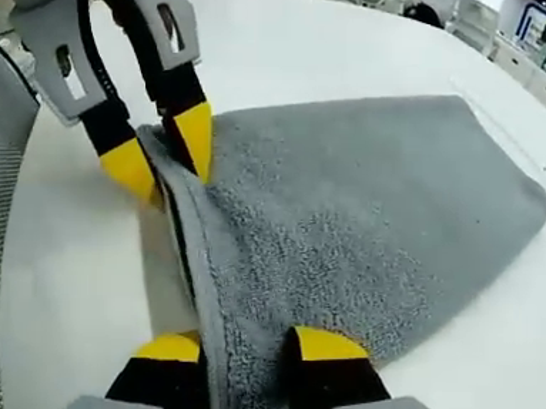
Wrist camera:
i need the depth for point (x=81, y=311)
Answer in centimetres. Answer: 11.5 cm
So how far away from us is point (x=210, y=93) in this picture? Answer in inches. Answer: 9.7 in
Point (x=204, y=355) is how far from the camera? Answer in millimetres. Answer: 89 mm
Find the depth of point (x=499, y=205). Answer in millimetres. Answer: 197 mm
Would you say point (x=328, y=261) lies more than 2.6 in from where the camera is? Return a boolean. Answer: true
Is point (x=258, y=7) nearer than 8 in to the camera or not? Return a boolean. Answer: false
